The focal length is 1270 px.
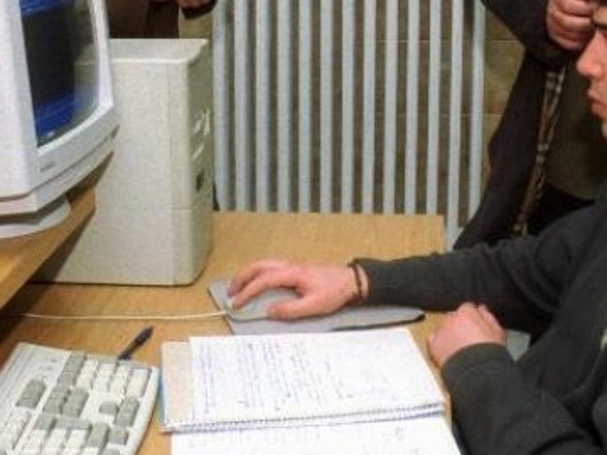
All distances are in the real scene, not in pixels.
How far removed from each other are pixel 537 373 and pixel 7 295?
0.63 m

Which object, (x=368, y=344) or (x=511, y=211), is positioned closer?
(x=368, y=344)

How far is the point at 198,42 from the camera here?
185 centimetres

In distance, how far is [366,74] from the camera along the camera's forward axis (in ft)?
10.8

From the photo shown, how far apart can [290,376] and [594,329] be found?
35 centimetres

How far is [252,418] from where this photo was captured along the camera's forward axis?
1374mm

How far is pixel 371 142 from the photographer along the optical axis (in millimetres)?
3364

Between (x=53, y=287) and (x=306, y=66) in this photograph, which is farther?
(x=306, y=66)

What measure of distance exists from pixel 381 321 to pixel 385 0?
1.75 m

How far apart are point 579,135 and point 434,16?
0.89 m

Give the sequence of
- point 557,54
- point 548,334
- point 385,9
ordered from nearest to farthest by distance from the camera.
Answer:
1. point 548,334
2. point 557,54
3. point 385,9

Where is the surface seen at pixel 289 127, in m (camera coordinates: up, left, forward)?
(0.27, 0.04, 3.39)

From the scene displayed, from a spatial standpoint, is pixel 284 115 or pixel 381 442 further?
pixel 284 115

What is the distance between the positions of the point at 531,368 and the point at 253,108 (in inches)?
77.4

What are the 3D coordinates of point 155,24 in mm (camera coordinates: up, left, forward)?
(389, 281, 2456)

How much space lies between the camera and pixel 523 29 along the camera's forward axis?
2.31 metres

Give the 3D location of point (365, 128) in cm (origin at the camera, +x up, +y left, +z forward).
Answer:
(26, -16, 336)

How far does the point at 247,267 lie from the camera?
1814mm

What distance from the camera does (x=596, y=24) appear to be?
1.44 m

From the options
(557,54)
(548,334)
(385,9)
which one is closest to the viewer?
(548,334)

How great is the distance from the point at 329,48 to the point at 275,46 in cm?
15

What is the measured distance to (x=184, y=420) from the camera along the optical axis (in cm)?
138

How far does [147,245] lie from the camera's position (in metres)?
1.80
